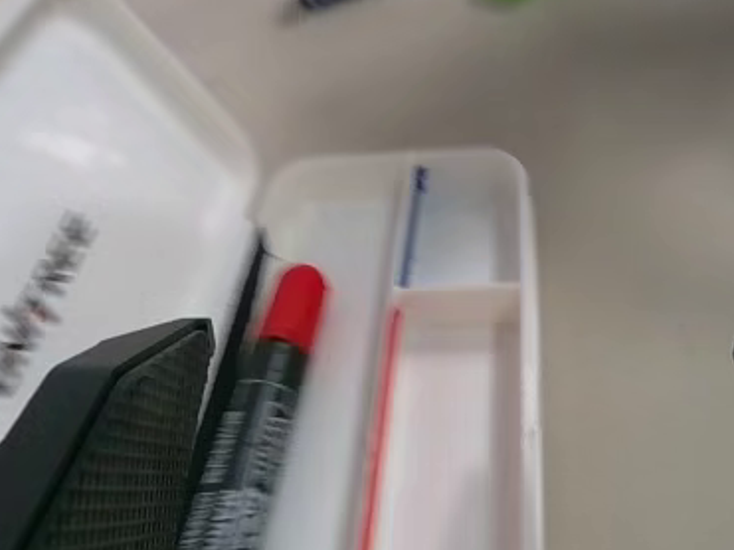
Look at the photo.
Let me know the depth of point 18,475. 6.5 cm.
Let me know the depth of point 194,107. 24.1 cm.
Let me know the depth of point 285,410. 21.7 cm.
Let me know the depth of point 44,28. 20.0 cm.
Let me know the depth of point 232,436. 21.0 cm.
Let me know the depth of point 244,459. 20.5 cm.
